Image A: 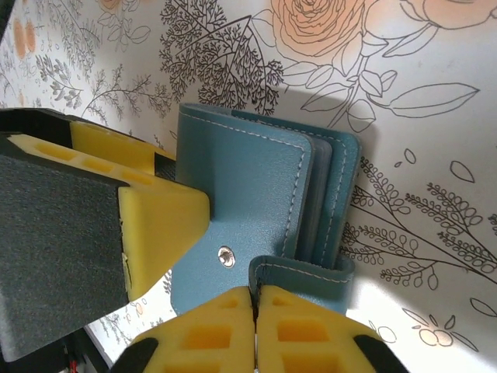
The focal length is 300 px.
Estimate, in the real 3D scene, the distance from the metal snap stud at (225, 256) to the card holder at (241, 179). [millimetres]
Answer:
Around 34 mm.
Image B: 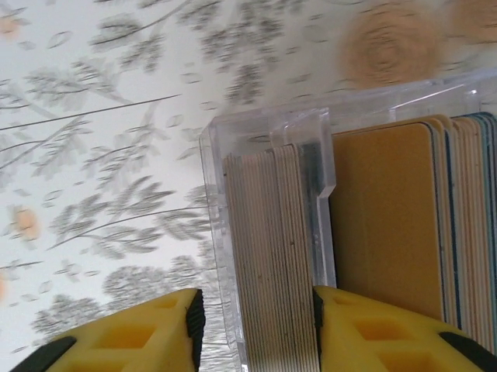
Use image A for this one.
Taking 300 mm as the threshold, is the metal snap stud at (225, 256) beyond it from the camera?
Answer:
no
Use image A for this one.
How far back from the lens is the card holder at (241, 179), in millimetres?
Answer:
Its depth is about 106 mm.
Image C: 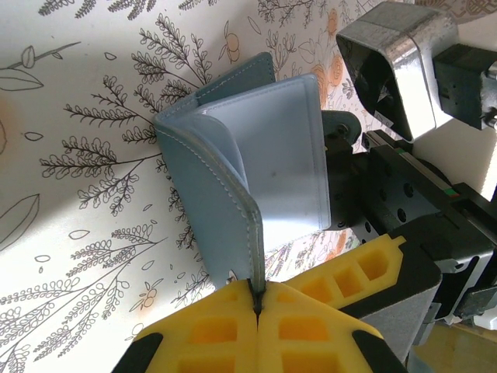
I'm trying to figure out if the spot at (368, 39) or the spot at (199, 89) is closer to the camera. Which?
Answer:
It's the spot at (368, 39).
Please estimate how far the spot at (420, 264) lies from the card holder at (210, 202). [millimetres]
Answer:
About 78 mm apart.
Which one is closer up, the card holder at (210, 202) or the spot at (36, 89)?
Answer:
That would be the spot at (36, 89).
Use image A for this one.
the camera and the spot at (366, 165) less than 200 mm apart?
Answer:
yes
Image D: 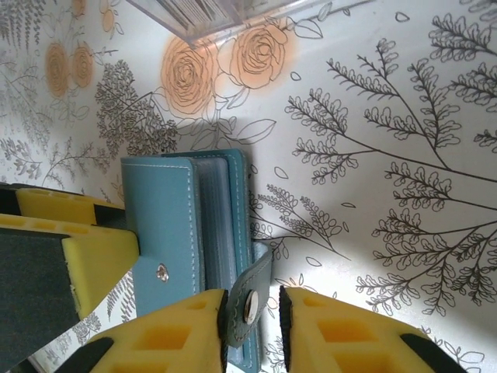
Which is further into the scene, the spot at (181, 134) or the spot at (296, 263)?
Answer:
The spot at (181, 134) is the farther one.
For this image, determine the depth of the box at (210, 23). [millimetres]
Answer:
Looks like 133 mm.
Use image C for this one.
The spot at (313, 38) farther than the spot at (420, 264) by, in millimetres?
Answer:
The spot at (313, 38) is 120 mm farther back.
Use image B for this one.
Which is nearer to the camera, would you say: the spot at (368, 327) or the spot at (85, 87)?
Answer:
The spot at (368, 327) is in front.
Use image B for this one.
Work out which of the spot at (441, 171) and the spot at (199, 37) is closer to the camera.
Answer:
The spot at (441, 171) is in front.
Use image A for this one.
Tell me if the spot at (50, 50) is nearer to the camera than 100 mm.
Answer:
no
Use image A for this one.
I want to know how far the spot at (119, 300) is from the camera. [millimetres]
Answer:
About 89 mm from the camera.
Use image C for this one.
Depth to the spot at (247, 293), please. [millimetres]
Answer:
Close to 82 mm.
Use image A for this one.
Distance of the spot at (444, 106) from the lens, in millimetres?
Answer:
Depth: 79 mm.
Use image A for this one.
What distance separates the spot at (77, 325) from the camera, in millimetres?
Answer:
About 87 mm.
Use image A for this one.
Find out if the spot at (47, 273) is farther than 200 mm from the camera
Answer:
no
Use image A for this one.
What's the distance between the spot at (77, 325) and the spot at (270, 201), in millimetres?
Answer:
About 68 mm apart.
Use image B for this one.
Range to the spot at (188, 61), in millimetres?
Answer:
136 mm, roughly.
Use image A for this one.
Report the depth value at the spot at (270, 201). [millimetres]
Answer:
Depth: 100 mm.
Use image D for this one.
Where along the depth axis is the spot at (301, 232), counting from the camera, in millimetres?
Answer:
Close to 120 mm.
